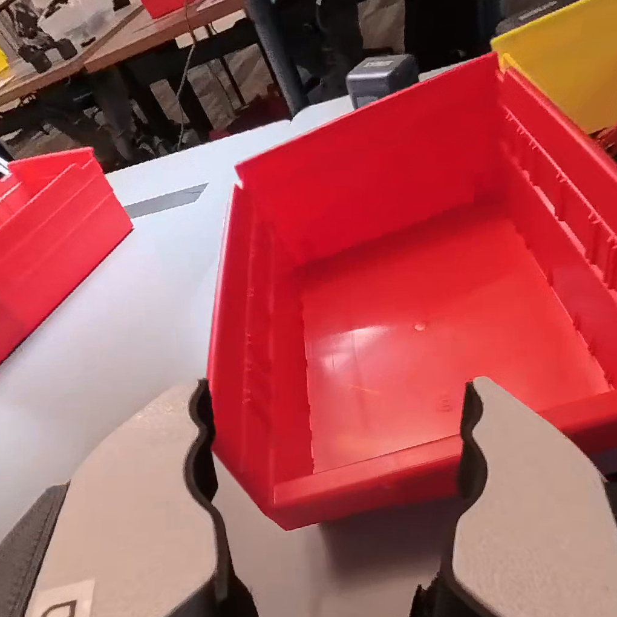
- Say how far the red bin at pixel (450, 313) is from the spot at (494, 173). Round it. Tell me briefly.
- Approximately 14 centimeters.
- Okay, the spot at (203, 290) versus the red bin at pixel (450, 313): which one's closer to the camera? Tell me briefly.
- The red bin at pixel (450, 313), I think.
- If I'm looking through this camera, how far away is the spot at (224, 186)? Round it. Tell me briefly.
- Maybe 71 centimeters.
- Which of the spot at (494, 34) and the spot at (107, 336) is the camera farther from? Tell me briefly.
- Looks like the spot at (494, 34).
